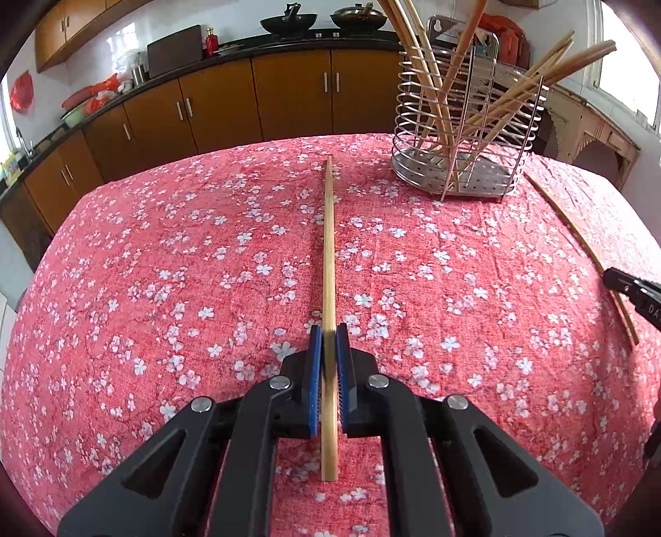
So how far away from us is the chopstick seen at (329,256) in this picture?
159 millimeters
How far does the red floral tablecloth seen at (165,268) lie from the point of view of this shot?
165 millimeters
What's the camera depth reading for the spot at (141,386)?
109 millimeters
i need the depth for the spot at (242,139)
1196 millimeters
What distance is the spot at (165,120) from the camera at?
984 millimeters
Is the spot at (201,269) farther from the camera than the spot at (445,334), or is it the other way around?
The spot at (201,269)
